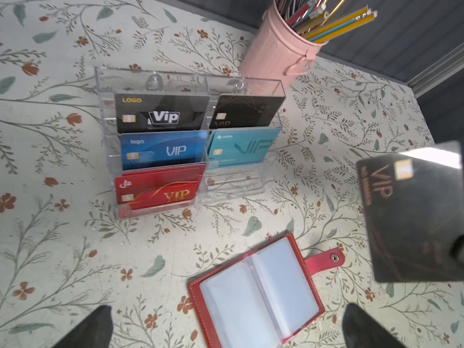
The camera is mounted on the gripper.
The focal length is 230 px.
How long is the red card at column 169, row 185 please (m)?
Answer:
0.088 m or so.
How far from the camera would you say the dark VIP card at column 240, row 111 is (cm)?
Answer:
I'd estimate 26.3 cm.
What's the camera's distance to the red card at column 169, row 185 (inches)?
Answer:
Maybe 9.8 in.
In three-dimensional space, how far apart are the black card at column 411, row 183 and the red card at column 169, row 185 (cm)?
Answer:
20.6 cm
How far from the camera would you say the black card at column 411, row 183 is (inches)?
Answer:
It's 5.9 in away.
